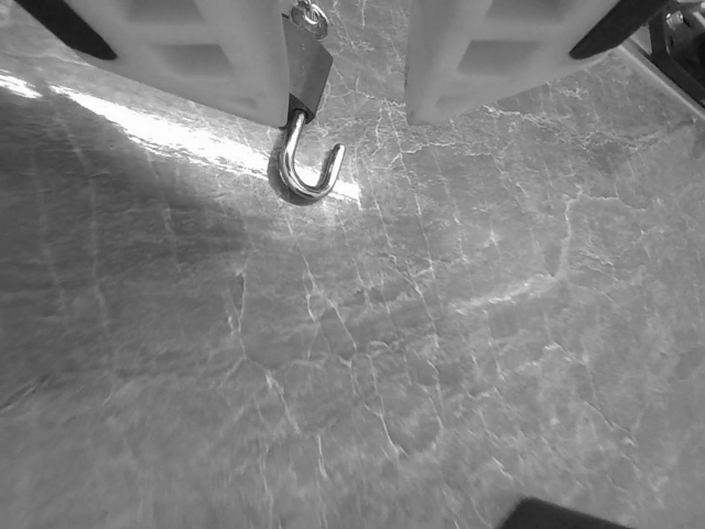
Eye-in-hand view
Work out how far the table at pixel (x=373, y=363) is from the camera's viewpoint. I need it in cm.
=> 13.7 centimetres.
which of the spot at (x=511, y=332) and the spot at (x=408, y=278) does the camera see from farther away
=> The spot at (x=511, y=332).
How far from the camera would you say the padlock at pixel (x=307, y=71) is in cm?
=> 12.9 centimetres.
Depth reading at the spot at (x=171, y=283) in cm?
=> 10.8 centimetres.
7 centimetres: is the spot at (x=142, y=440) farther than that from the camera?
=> Yep.
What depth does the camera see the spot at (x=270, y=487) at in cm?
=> 11.3 centimetres.
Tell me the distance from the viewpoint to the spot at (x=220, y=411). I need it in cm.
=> 10.9 centimetres.
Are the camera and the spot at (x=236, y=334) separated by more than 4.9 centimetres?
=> Yep.
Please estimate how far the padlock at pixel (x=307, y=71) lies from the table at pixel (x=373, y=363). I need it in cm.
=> 9.2 centimetres.
